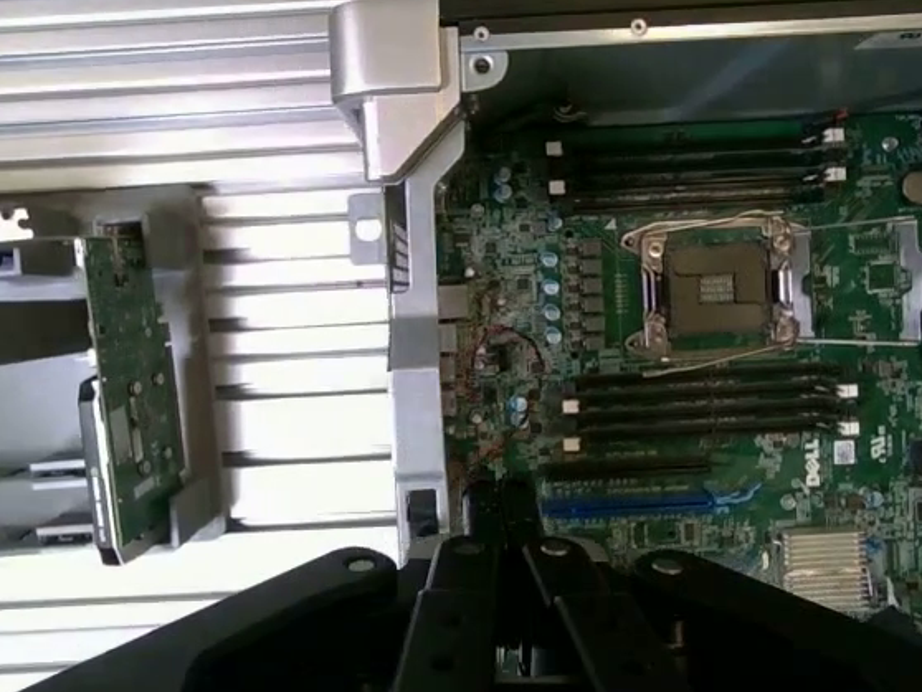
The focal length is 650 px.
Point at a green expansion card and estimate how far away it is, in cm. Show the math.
Location: (131, 425)
Edges: (107, 226), (145, 546)
Apparent size = √((145 - 107)² + (546 - 226)²) = 322 px
Real size ≈ 15.9 cm
Distance from the camera = focal length · real size / apparent size = 650 · 15.9 / 322 = 32.1 cm
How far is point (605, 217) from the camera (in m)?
0.36
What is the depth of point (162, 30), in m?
0.37
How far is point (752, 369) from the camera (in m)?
0.35
